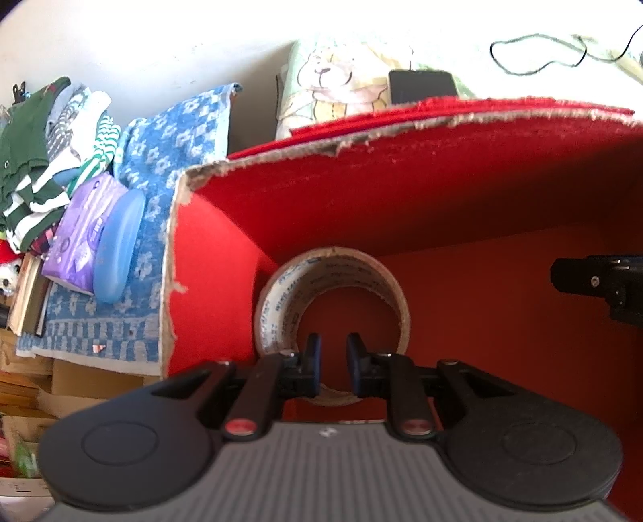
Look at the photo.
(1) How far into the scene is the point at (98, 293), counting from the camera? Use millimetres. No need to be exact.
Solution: 256
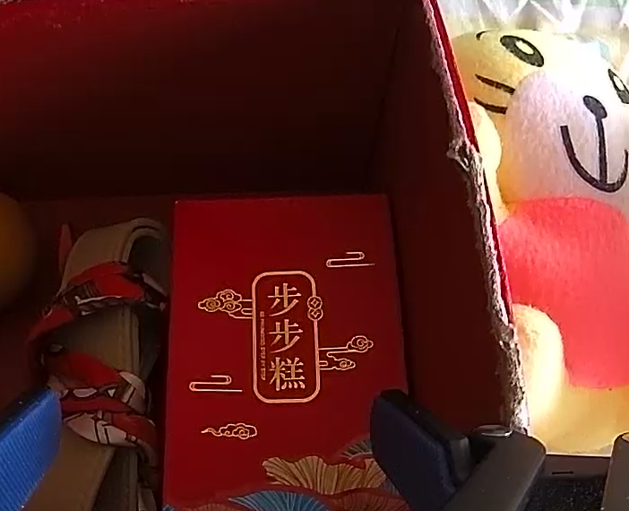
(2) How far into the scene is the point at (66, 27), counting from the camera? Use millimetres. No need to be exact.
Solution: 188
